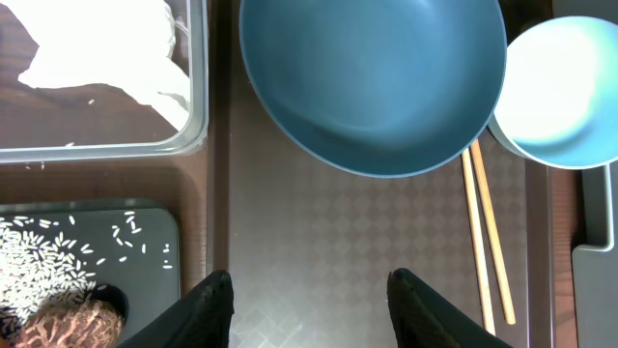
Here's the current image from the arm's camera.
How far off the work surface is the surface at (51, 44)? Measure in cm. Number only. 1.7
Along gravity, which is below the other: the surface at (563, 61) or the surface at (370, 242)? surface at (370, 242)
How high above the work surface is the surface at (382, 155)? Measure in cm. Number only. 2.4
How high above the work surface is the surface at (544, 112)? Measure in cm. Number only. 1.8
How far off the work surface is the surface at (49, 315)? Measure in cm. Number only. 1.7
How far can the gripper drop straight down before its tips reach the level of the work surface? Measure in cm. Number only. 15.7
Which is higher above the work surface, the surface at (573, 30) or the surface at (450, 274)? surface at (573, 30)
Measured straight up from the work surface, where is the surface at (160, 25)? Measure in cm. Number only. 1.9
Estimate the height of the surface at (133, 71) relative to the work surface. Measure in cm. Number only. 2.7
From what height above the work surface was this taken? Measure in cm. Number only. 25.3
